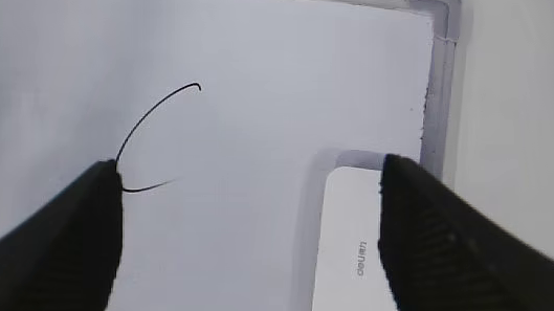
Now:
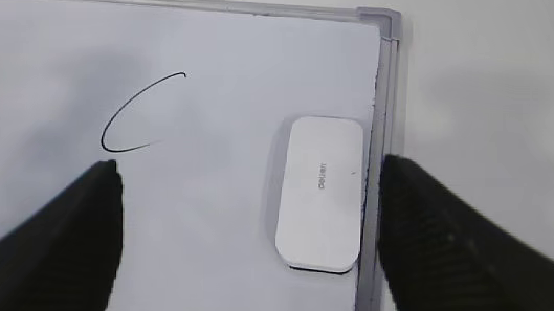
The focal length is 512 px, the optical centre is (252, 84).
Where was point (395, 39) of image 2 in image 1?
[452, 40]
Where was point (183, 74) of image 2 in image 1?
[197, 86]
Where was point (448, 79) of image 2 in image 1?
[516, 98]
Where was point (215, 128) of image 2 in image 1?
[237, 163]
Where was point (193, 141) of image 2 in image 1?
[214, 182]
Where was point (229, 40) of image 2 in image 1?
[248, 35]
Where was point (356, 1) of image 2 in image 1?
out of view
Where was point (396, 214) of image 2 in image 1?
on the gripper
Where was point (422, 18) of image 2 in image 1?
[489, 1]
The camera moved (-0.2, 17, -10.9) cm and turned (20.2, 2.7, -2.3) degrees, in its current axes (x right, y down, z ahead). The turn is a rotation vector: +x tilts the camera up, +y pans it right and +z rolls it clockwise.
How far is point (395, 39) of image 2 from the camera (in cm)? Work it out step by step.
In image 1: (452, 40)
Lens distortion: small
With the camera's turn undone = (452, 40) rotated by (-20.2, -2.7, 2.3) degrees = (429, 231)
Shift in y = 231 - 39 = 192 px
Pixels from centre = 231 - 84 = 147 px
Depth = (focal length * move down - pixels from centre * move ahead) / shift = (512 * 17 - 147 * (-10.9)) / 192 = (8704 - (-1602.3)) / 192 = 10306.3 / 192 = 53.7 cm
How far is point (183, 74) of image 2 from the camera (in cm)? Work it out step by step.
In image 1: (197, 86)
Lens distortion: small
With the camera's turn undone = (197, 86) rotated by (-20.2, -2.7, 2.3) degrees = (164, 272)
Shift in y = 272 - 74 = 198 px
Pixels from centre = 272 - 84 = 188 px
Depth = (focal length * move down - pixels from centre * move ahead) / shift = (512 * 17 - 188 * (-10.9)) / 198 = (8704 - (-2049.2)) / 198 = 10753.2 / 198 = 54.3 cm
